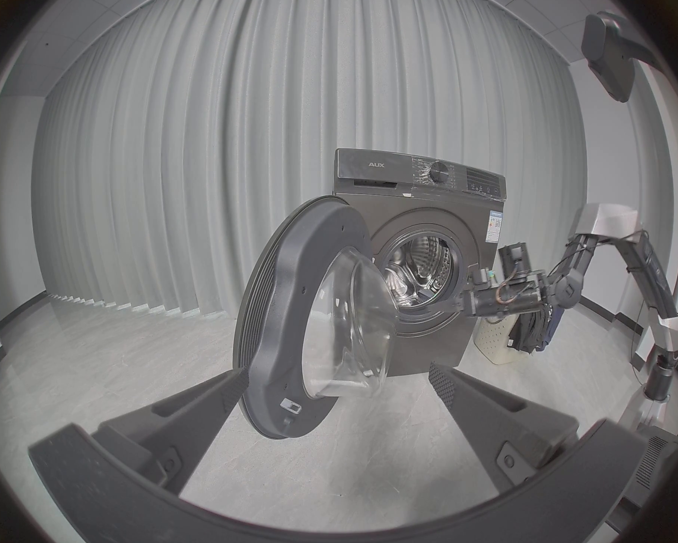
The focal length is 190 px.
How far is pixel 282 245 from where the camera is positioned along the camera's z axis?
209 mm

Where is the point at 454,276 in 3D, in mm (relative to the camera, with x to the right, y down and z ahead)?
(419, 17, 646)

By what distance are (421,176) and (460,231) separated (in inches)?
8.93

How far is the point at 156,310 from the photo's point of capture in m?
1.091

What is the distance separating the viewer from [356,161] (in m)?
0.481

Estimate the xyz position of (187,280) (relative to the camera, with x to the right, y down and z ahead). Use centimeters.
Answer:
(-98.7, 5.8, 105.5)

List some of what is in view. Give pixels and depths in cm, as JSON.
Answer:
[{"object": "open door", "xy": [276, 337], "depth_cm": 19.3}]

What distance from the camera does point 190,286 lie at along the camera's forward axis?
1.073m

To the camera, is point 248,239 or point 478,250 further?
point 248,239

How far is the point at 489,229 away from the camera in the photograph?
565 mm

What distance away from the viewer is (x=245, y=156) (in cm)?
85.2

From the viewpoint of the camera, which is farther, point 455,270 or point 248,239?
point 248,239

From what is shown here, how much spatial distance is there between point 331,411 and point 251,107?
1447 millimetres

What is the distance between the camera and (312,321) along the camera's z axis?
24.9cm

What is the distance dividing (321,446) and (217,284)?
1.050 metres

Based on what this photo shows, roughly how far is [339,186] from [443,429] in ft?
2.880

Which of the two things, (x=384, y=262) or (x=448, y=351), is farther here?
(x=448, y=351)

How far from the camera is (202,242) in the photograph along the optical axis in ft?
3.294
